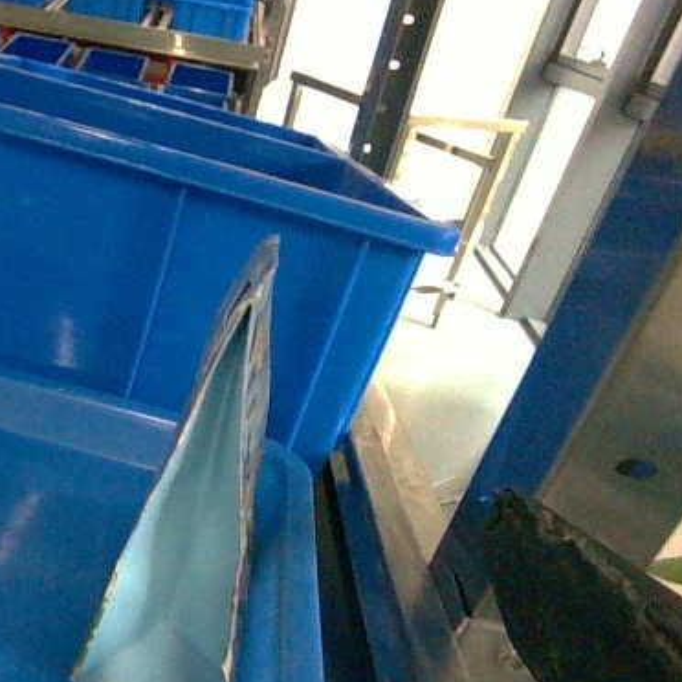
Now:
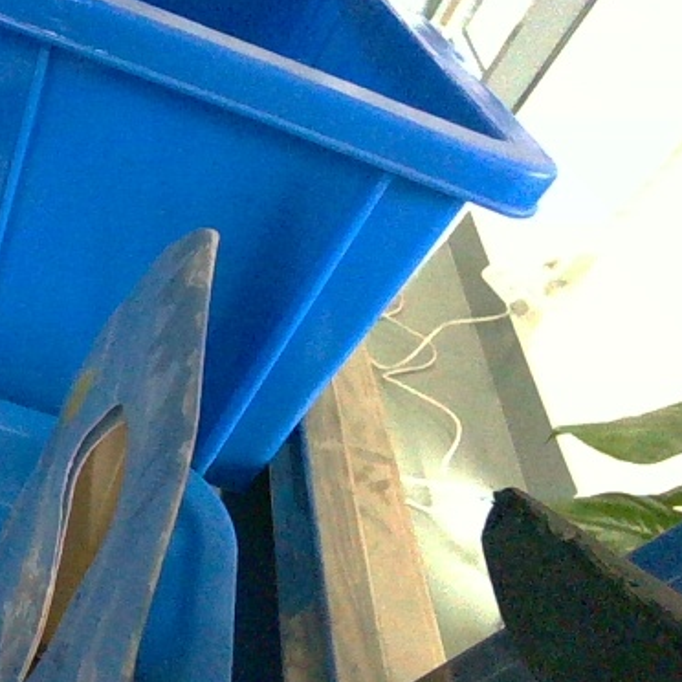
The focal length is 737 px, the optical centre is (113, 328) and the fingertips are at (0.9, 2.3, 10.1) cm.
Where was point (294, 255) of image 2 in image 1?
[324, 298]
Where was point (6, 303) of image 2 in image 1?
[156, 348]
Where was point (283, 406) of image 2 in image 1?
[332, 403]
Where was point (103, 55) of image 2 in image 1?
[214, 188]
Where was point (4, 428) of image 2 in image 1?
[157, 419]
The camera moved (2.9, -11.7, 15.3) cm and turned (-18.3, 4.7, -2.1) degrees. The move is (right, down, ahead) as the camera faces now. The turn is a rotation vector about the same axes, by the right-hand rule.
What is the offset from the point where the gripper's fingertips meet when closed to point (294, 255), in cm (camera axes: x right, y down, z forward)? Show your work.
In image 1: (324, 298)
Lens distortion: small
With the camera's turn undone = (324, 298) rotated by (18.3, -4.7, 2.1) degrees = (276, 61)
Disparity in y = 61 - 255 = -194 px
Pixels from centre = 61 - 328 = -267 px
Depth = (focal length * move down - pixels from centre * move ahead) / disparity = (737 * (-11.7) - (-267) * 15.3) / (-194) = (-8622.9 - (-4085.1)) / (-194) = -4537.8 / (-194) = 23.4 cm
Right of the camera = (x - centre x) * depth / focal length = (294 - 113) * 23.4 / 737 = 5.7 cm
Down from the camera = (y - centre y) * depth / focal length = (255 - 328) * 23.4 / 737 = -2.3 cm
Offset = (right, down, depth) - fingertips = (5.7, -2.3, 23.4) - (0.9, 2.3, 10.1) = (4.8, -4.6, 13.3) cm
Is that point where the fingertips would close? no
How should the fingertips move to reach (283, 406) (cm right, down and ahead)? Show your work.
In image 1: (332, 403)
Lens distortion: small
With the camera's turn undone = (332, 403) rotated by (18.3, -4.7, 2.1) degrees = (272, 173)
Disparity in y = 173 - 406 = -233 px
Pixels from centre = 173 - 328 = -155 px
Depth = (focal length * move down - pixels from centre * move ahead) / disparity = (737 * (-11.7) - (-155) * 15.3) / (-233) = (-8622.9 - (-2371.5)) / (-233) = -6251.4 / (-233) = 26.8 cm
Right of the camera = (x - centre x) * depth / focal length = (283 - 113) * 26.8 / 737 = 6.2 cm
Down from the camera = (y - centre y) * depth / focal length = (406 - 328) * 26.8 / 737 = 2.8 cm
Offset = (right, down, depth) - fingertips = (6.2, 2.8, 26.8) - (0.9, 2.3, 10.1) = (5.3, 0.5, 16.7) cm
Is that point where the fingertips would close? no
